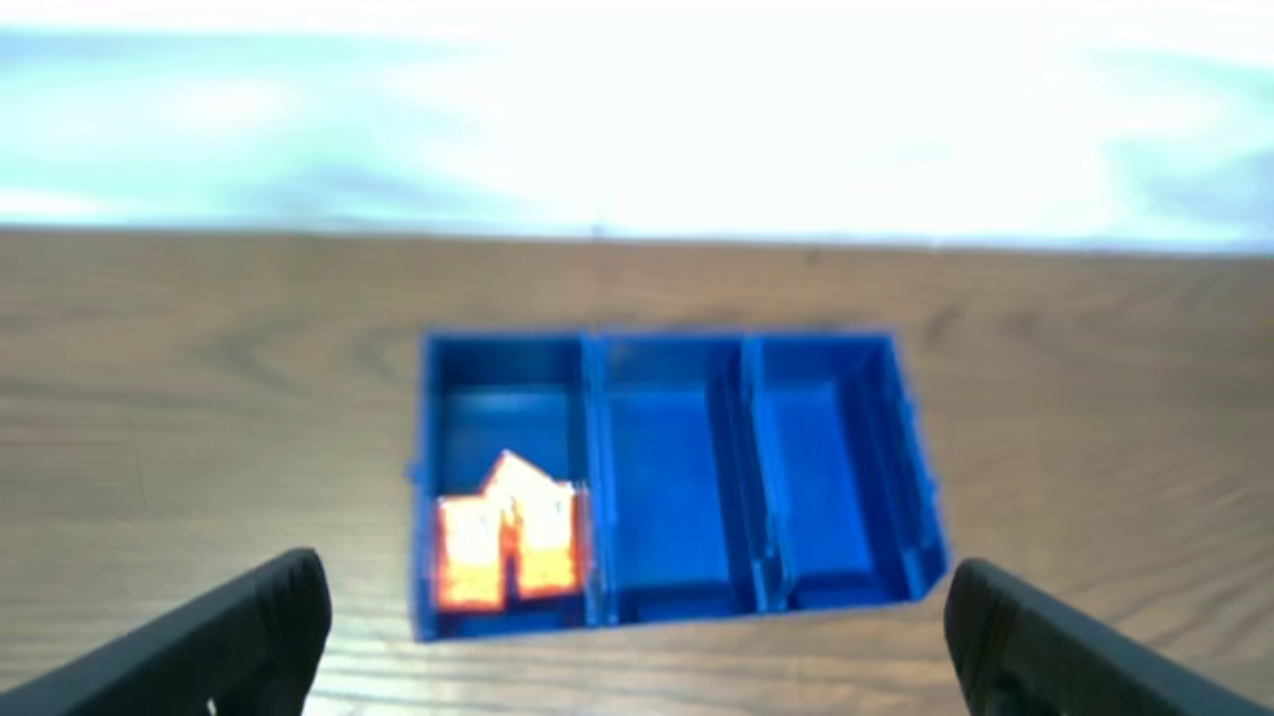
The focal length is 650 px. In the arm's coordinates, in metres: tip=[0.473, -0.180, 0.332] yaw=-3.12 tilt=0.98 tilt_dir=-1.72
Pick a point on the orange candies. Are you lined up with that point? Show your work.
Orange candies: at (510, 541)
Spot straight below the gripper: (516, 669)
Error right in the picture ~ -0.014 m
Error up in the picture ~ 0.067 m
Picture right, in the arm's axes = (cos(yaw), sin(yaw)) = (cos(-3.12), sin(-3.12)) = (-1.000, -0.022)
Picture up, in the arm's axes = (-sin(yaw), cos(yaw)) = (0.022, -1.000)
Move = error right * picture right + error up * picture up = -0.014 * (-1.000, -0.022) + 0.067 * (0.022, -1.000) = (0.015, -0.067) m
Target = tip + move = (0.473, -0.180) + (0.015, -0.067) = (0.488, -0.247) m
Length of the move = sqrt(0.015**2 + (-0.067)**2) = 0.069 m
Lined up (within 0.02 m)? 0.069 >= 0.02, so no
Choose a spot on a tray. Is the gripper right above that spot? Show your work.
Tray: at (673, 478)
Spot straight below the gripper: (516, 669)
Error right in the picture ~ 0.093 m
Error up in the picture ~ 0.125 m
Picture right, in the arm's axes = (cos(yaw), sin(yaw)) = (cos(-3.12), sin(-3.12)) = (-1.000, -0.022)
Picture up, in the arm's axes = (-sin(yaw), cos(yaw)) = (0.022, -1.000)
Move = error right * picture right + error up * picture up = 0.093 * (-1.000, -0.022) + 0.125 * (0.022, -1.000) = (-0.090, -0.127) m
Target = tip + move = (0.473, -0.180) + (-0.090, -0.127) = (0.383, -0.307) m
Length of the move = sqrt((-0.090)**2 + (-0.127)**2) = 0.156 m
Lined up (within 0.02 m)? 0.156 >= 0.02, so no
